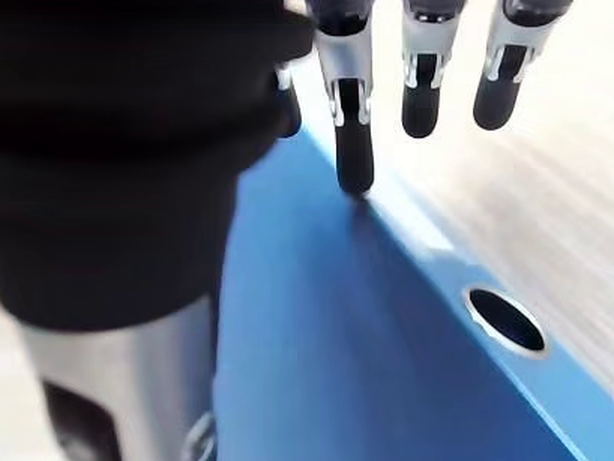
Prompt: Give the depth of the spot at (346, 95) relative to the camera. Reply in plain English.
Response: In camera coordinates, the spot at (346, 95) has a depth of 137 millimetres.

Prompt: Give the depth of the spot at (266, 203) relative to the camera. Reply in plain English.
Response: In camera coordinates, the spot at (266, 203) has a depth of 174 millimetres.

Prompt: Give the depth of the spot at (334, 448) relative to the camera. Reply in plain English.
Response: In camera coordinates, the spot at (334, 448) has a depth of 121 millimetres.

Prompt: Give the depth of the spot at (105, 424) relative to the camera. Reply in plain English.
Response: In camera coordinates, the spot at (105, 424) has a depth of 71 millimetres.

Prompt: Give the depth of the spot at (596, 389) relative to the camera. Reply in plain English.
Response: In camera coordinates, the spot at (596, 389) has a depth of 106 millimetres.

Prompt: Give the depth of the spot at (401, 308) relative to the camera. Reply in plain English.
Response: In camera coordinates, the spot at (401, 308) has a depth of 116 millimetres.

